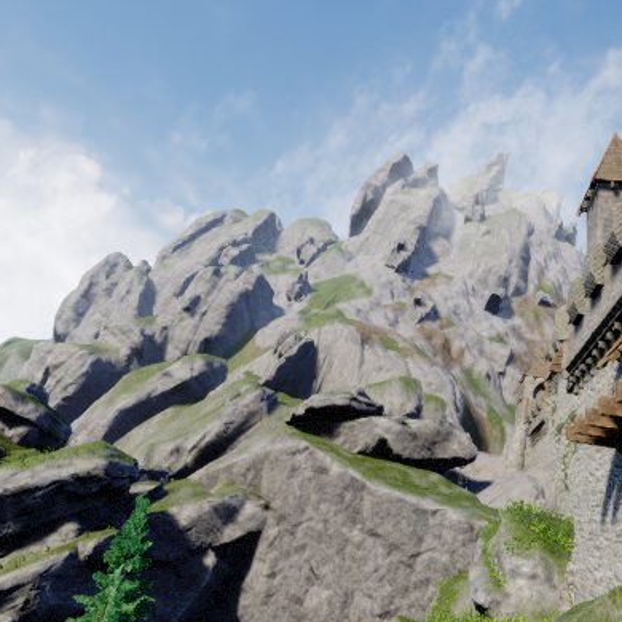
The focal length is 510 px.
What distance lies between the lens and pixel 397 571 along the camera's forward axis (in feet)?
125

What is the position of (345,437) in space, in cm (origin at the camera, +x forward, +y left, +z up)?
(5036, -344, -1253)

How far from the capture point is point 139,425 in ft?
238

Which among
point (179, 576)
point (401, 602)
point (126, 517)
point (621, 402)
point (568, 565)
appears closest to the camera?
point (621, 402)

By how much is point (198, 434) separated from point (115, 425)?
778 inches

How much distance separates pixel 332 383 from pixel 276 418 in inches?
559

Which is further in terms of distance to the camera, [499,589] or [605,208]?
[605,208]

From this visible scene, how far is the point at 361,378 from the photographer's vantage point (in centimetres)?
7358

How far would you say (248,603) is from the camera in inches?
1734

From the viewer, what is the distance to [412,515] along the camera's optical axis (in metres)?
39.1

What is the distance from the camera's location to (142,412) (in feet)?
244

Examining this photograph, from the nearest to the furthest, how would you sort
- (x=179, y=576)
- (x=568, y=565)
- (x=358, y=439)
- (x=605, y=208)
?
(x=568, y=565)
(x=605, y=208)
(x=179, y=576)
(x=358, y=439)

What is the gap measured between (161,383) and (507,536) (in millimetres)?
59115

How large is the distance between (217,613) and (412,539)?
61.5 ft

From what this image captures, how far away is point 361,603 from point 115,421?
44.6m

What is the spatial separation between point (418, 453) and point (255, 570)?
1844 cm

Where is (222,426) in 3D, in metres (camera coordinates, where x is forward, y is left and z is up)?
(59.01, 10.08, -13.31)

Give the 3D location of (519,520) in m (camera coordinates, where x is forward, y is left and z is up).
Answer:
(27.72, -11.40, -11.47)

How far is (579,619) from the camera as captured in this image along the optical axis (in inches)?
362

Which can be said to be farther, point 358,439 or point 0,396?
point 358,439

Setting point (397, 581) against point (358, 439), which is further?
point (358, 439)

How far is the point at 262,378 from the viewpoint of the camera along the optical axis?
233 ft

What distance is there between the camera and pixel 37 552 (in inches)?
1319
